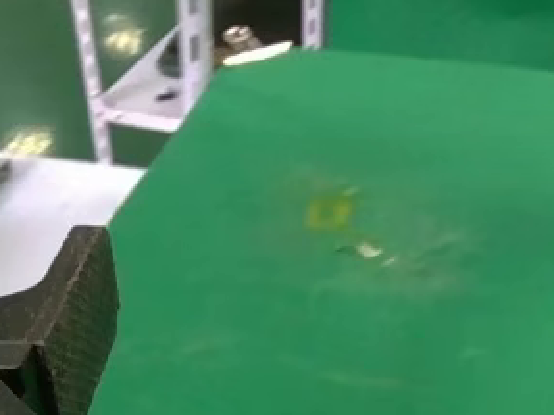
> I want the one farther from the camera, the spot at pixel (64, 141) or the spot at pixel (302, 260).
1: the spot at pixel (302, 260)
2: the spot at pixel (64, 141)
2
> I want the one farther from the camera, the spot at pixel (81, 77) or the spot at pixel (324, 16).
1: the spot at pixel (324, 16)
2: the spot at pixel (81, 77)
2
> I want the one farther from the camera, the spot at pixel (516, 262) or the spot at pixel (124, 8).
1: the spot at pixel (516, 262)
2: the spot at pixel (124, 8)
2
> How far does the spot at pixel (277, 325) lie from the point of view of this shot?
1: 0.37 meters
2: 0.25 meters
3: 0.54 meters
3
